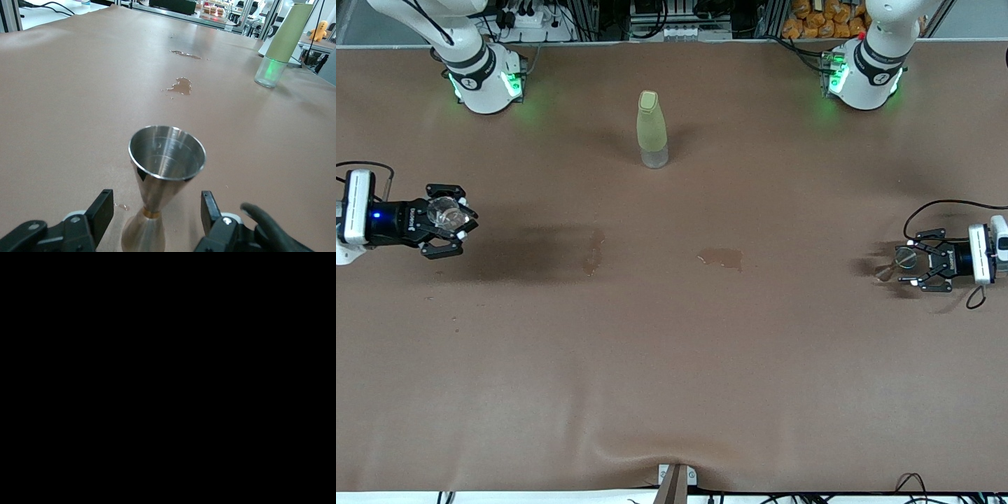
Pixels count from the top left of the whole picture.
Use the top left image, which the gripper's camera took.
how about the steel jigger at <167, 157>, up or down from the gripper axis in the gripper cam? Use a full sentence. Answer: Judging by the wrist camera, the tool tip reaches alignment with the steel jigger at <167, 157> by moving up.
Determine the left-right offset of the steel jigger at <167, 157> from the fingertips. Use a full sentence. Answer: Relative to the jaws, the side-to-side position of the steel jigger at <167, 157> is 9 mm right.
